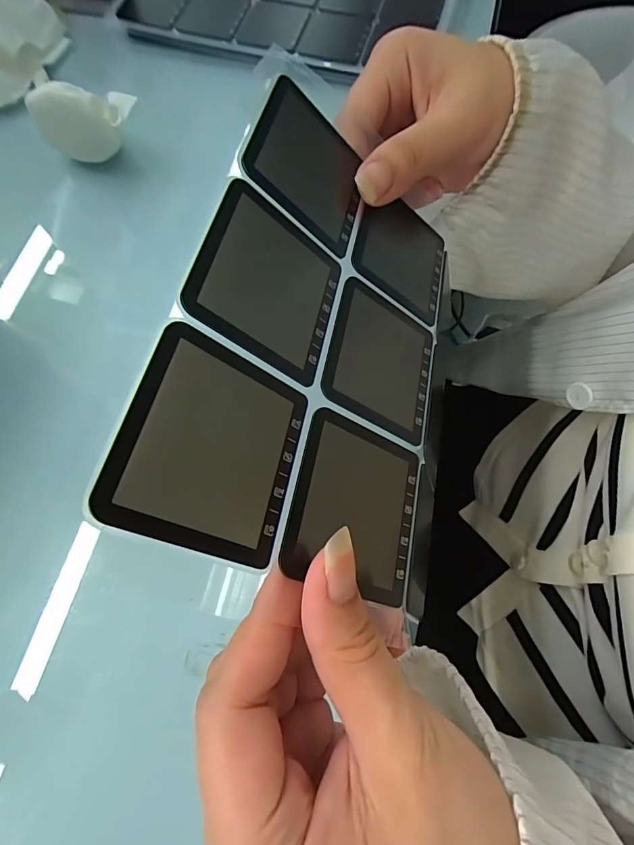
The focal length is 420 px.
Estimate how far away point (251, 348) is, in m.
0.15
